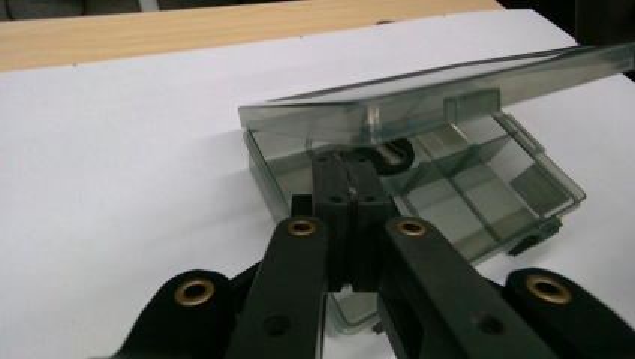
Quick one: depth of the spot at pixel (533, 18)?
Approx. 0.469 m
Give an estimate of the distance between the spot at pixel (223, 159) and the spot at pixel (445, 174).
Approx. 0.167 m
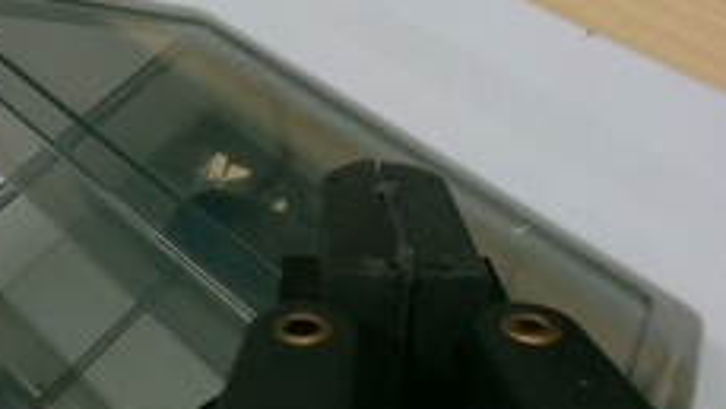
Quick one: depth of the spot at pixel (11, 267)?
Approx. 0.252 m
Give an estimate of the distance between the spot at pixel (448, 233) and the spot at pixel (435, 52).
Approx. 0.231 m
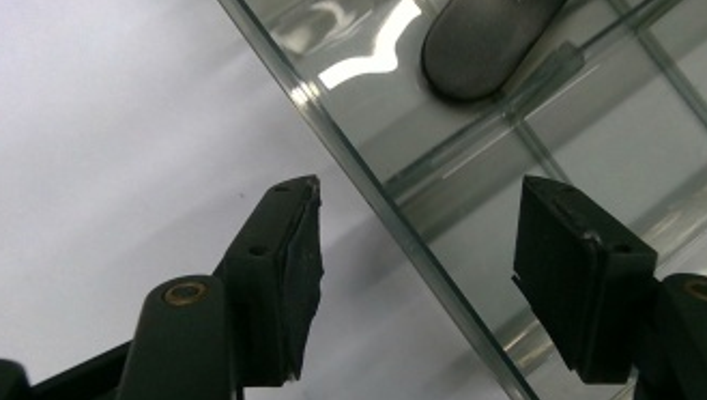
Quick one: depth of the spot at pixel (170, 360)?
Approx. 0.060 m
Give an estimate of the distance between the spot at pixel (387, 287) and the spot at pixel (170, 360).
Approx. 0.077 m
